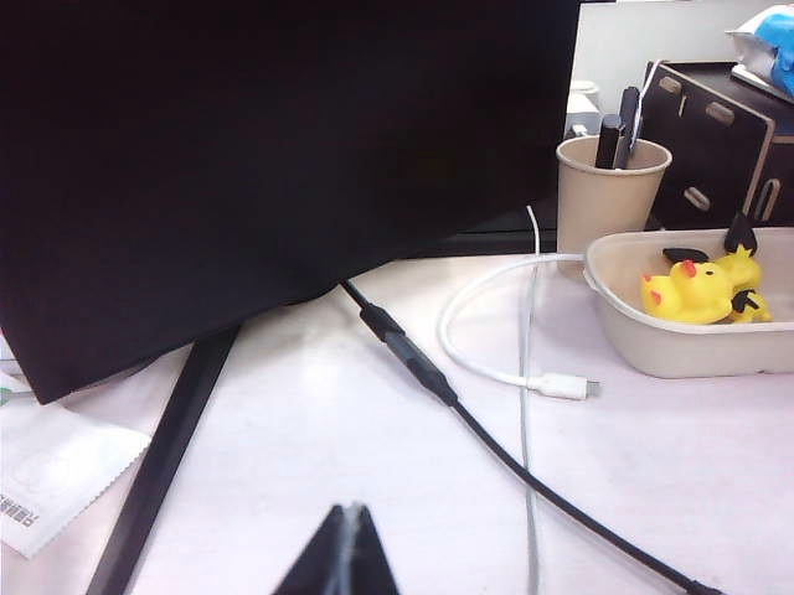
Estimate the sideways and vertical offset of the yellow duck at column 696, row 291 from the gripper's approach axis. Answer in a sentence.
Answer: Go 17.8 centimetres right and 7.9 centimetres down.
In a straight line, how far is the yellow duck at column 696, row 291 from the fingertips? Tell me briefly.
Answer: 30.3 centimetres.
